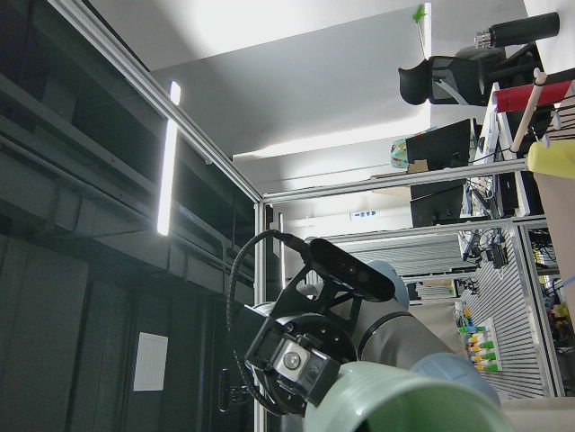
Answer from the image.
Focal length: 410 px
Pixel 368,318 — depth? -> 434 millimetres.
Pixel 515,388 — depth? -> 2140 millimetres.
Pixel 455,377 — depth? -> 357 millimetres.
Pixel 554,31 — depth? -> 1248 millimetres.
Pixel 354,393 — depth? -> 226 millimetres.
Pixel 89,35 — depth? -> 739 millimetres.
